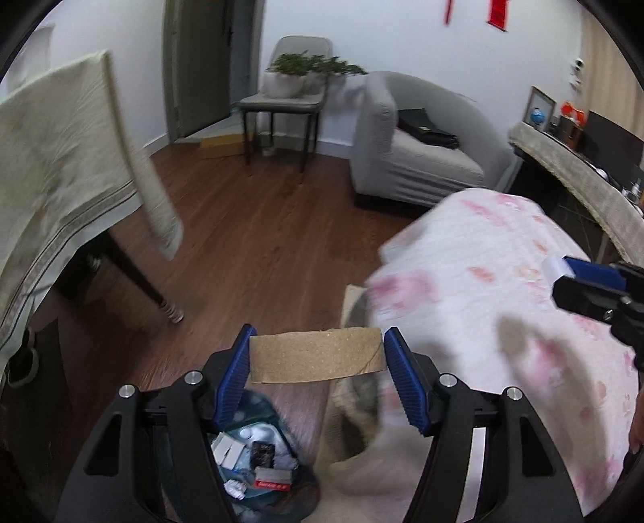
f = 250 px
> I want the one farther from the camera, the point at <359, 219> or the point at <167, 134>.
point at <167, 134>
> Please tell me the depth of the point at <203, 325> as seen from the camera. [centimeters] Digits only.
66.7
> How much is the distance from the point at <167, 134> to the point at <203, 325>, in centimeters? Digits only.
185.8
